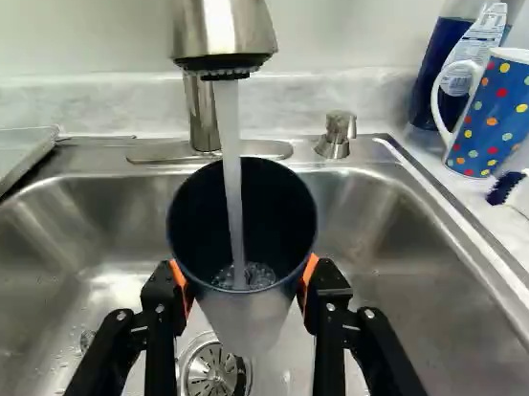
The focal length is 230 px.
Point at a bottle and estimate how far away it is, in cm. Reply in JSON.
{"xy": [478, 51], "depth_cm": 25.5}
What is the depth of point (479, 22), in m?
0.25
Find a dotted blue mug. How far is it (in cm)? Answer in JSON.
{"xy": [499, 114], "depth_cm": 23.6}
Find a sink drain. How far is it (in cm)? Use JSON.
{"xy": [212, 377], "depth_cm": 32.3}
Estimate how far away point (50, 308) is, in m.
0.33
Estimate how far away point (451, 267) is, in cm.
21.4
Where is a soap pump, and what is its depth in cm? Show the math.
Location: (339, 133)
Opposite edges: (329, 157), (346, 111)
Size in pixels = √((346 - 329)² + (157 - 111)²) = 49 px
True size ≈ 6.4 cm
Distance from the camera = focal length · true size / size in pixels = 230 · 6.4 / 49 = 30.0 cm
